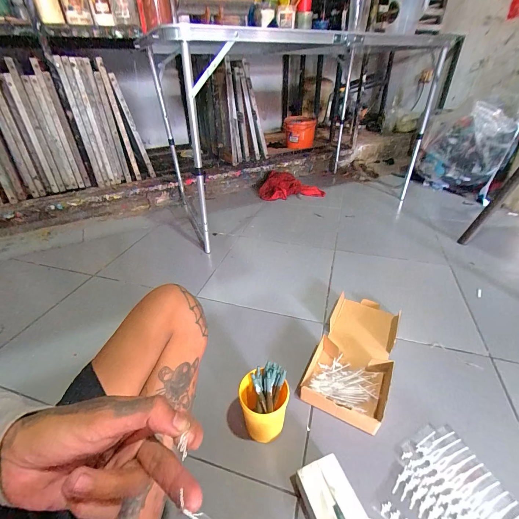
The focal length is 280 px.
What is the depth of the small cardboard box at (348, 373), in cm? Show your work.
Edge pixels: (376, 302), (327, 413)
Physical size ≈ 30.4 cm
Size in pixels = √((376 − 327)² + (413 − 302)²) = 121 px
Distance = focal length × physical size / size in pixels = 280 × 30.4 / 121 = 70.3 cm
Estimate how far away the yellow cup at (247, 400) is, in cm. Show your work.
Edge pixels: (254, 369), (254, 441)
Physical size ≈ 13.5 cm
Size in pixels = 441 − 369 = 72 px
Distance = focal length × physical size / size in pixels = 280 × 13.5 / 72 = 52.5 cm
